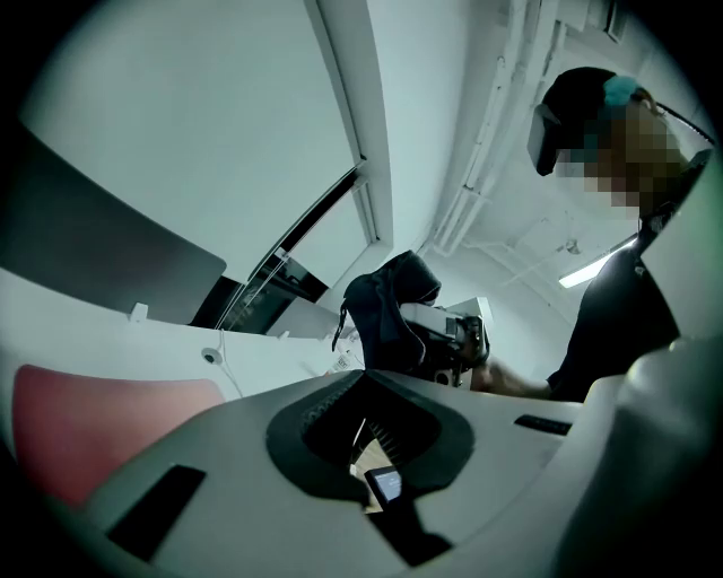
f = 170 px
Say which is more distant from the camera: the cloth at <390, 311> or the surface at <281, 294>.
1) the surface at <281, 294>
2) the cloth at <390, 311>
1) the surface at <281, 294>

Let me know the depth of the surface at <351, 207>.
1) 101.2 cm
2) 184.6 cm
1) 101.2 cm

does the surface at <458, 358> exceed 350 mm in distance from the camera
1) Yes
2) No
2) No

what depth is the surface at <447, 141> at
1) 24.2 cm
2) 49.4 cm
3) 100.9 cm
3) 100.9 cm

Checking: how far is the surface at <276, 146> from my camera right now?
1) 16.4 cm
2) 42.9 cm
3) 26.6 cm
2) 42.9 cm

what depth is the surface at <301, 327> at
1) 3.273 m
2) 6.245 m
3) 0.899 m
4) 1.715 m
3) 0.899 m

